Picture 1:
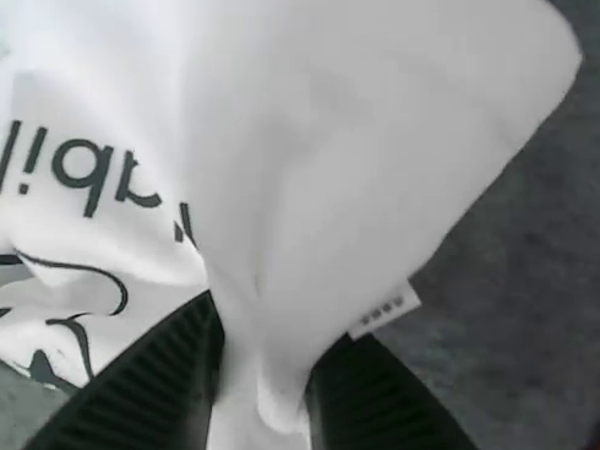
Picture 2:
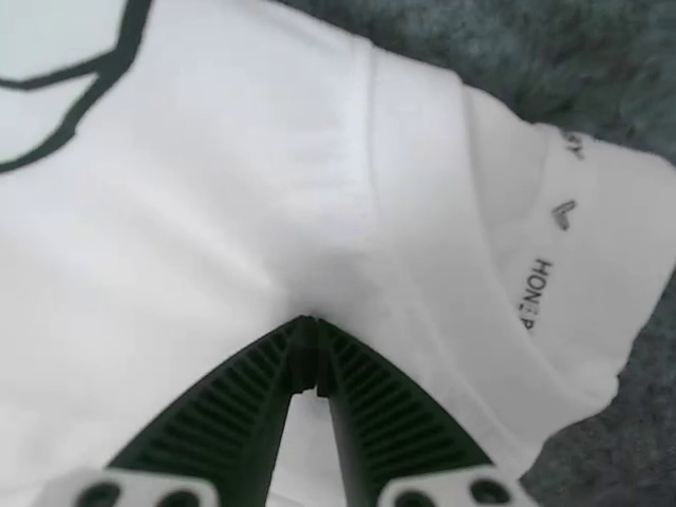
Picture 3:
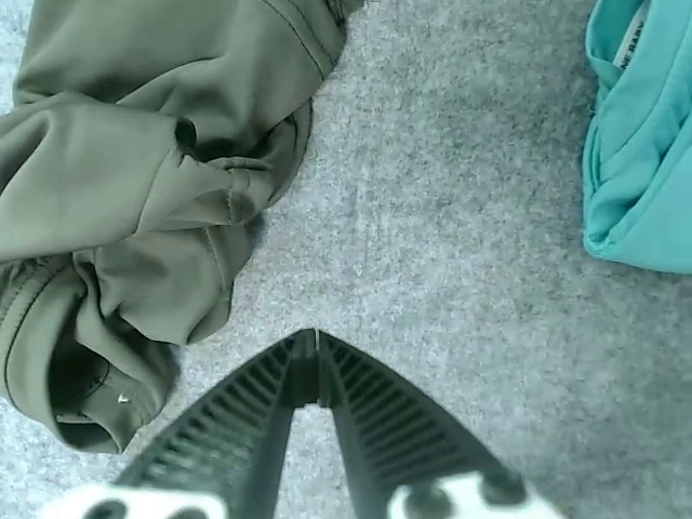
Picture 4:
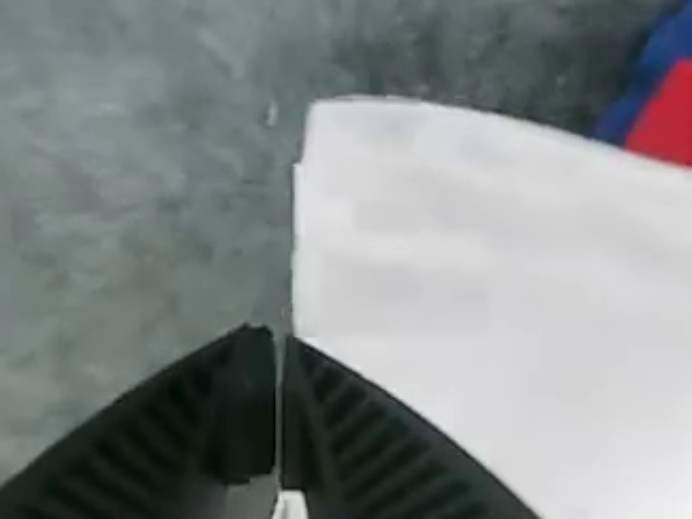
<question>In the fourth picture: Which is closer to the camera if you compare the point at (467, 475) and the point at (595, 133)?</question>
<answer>point at (467, 475)</answer>
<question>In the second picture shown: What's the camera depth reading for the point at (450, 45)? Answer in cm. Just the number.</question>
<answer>11.4</answer>
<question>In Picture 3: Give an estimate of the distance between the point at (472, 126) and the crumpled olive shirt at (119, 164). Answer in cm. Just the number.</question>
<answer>12.6</answer>
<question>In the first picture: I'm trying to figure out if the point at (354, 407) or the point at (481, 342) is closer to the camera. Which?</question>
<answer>point at (354, 407)</answer>
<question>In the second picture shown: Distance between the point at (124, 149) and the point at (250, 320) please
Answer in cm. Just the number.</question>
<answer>6.1</answer>
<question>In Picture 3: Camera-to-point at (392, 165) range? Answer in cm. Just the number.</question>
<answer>19.8</answer>
